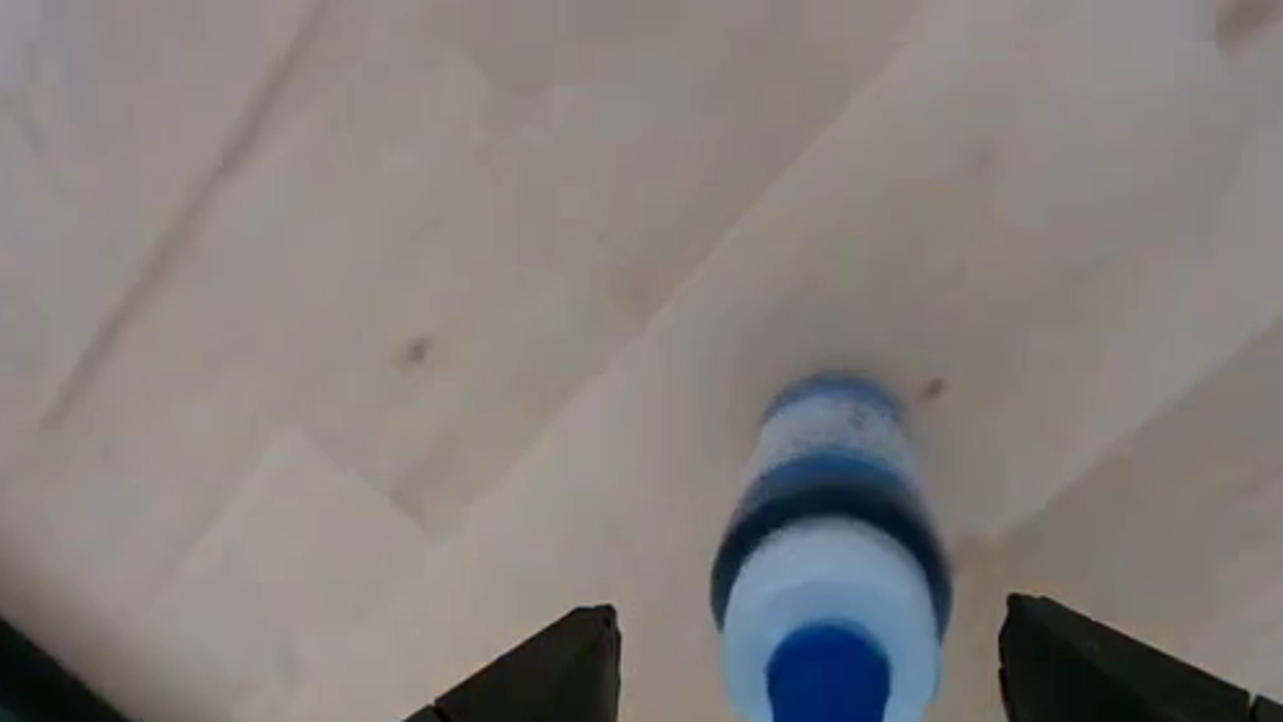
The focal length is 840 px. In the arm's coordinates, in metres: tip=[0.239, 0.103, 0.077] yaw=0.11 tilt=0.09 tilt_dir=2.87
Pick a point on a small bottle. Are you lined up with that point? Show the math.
Small bottle: at (831, 568)
Going straight down, the gripper lands at: (803, 620)
Error right in the image ≈ 0.003 m
Error up in the image ≈ 0.011 m
Image right, in the arm's axes = (cos(yaw), sin(yaw)) = (cos(0.11), sin(0.11)) = (0.994, 0.110)
Image up, in the arm's axes = (-sin(yaw), cos(yaw)) = (-0.110, 0.994)
Move = error right * image right + error up * image up = 0.003 * (0.994, 0.110) + 0.011 * (-0.110, 0.994) = (0.002, 0.011) m
Target = tip + move = (0.239, 0.103) + (0.002, 0.011) = (0.241, 0.114) m
Distance to move = sqrt(0.002^2 + 0.011^2) = 0.011 m
Lined up (within 0.02 m)? 0.011 < 0.02, so yes
